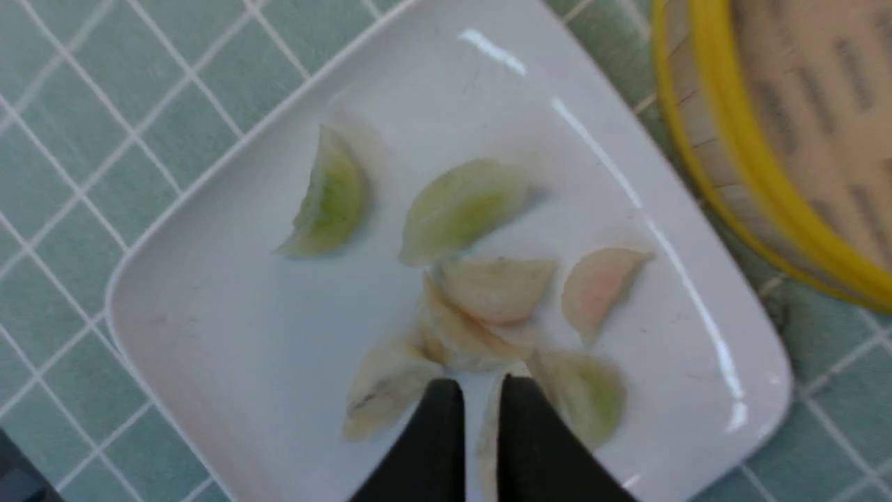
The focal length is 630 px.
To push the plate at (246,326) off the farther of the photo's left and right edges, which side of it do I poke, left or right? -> Left.
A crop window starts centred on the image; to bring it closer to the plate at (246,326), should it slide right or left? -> Left.
